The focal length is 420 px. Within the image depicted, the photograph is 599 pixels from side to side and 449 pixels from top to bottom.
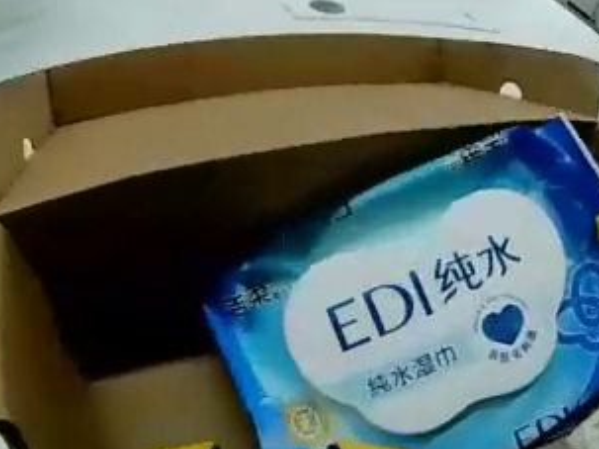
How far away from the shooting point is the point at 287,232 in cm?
15.7

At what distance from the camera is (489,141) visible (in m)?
0.152

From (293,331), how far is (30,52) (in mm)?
372

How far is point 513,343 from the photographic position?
4.97 inches

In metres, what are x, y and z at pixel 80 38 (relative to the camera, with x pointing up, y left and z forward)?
(0.185, 0.207, 0.336)

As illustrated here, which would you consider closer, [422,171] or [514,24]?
[422,171]

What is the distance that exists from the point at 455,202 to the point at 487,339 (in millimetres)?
50

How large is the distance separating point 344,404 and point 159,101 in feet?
0.684

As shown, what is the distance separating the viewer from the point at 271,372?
14.1 centimetres

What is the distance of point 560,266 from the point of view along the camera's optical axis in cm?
13.1

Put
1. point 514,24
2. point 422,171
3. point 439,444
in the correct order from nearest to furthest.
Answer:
point 439,444, point 422,171, point 514,24

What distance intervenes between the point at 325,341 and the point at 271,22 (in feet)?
1.114

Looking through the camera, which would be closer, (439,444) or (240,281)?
(439,444)

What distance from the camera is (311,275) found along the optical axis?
150 mm

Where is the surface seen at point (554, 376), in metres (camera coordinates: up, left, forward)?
(-0.051, -0.091, 0.120)

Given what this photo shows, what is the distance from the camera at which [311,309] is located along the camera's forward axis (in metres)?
0.146

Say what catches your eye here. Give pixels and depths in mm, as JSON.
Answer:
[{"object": "shoe box", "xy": [224, 147], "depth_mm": 138}]

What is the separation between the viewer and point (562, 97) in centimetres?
21.5
